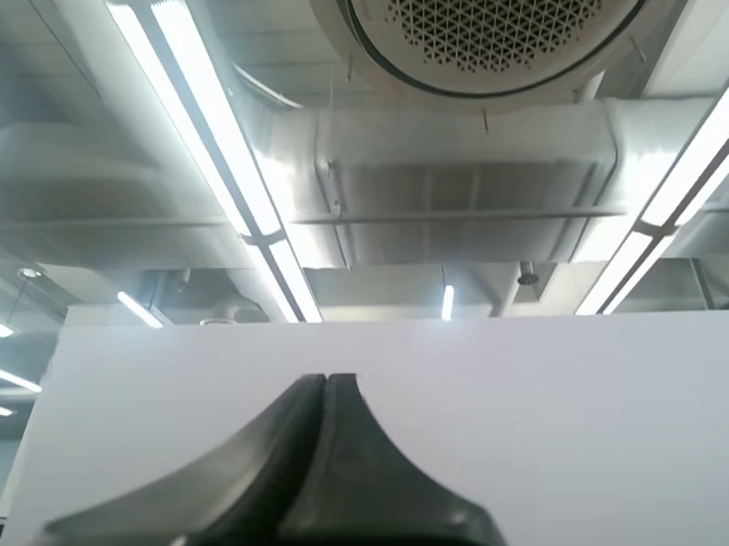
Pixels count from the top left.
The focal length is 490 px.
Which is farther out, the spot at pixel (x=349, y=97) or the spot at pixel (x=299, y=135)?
The spot at pixel (x=349, y=97).

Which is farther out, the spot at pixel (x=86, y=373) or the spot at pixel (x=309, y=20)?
The spot at pixel (x=309, y=20).

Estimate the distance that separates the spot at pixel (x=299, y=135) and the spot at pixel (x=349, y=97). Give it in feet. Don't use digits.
Two feet.

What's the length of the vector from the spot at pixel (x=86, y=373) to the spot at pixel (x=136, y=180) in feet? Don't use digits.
Six feet.

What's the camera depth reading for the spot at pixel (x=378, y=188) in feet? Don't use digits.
Seven feet.

